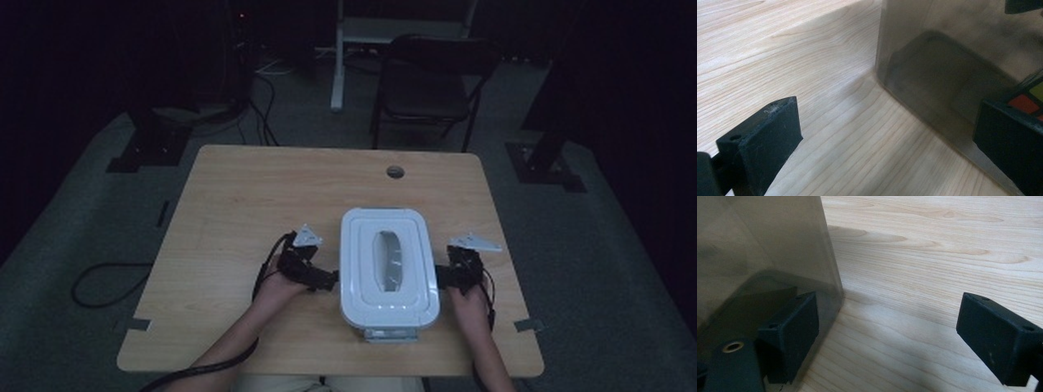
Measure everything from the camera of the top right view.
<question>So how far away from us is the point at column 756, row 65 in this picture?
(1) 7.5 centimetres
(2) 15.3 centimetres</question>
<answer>2</answer>
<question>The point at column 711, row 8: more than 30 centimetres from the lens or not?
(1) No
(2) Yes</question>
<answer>1</answer>
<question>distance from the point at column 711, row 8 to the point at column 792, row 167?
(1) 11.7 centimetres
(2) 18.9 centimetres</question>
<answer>2</answer>
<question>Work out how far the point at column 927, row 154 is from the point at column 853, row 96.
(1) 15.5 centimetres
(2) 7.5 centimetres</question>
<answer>2</answer>
